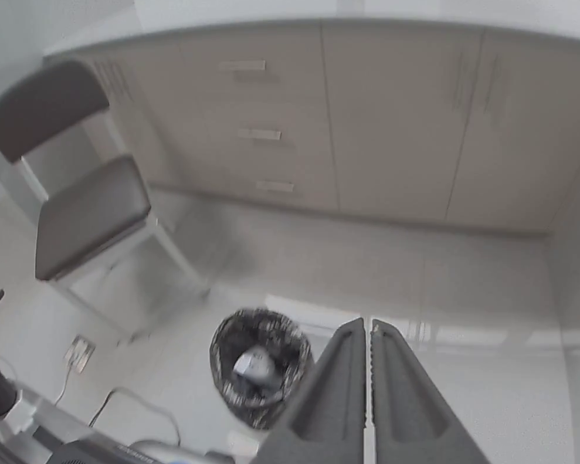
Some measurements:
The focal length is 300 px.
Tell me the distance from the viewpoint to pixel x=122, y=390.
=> Close to 959 mm.
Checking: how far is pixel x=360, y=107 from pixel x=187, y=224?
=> Around 951 mm, point to point.
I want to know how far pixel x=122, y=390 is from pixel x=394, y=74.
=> Roughly 1267 mm.
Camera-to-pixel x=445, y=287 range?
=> The camera is 950 mm from pixel x=445, y=287.
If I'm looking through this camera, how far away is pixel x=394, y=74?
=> Close to 629 mm.
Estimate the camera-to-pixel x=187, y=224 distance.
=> 1377 mm from the camera.
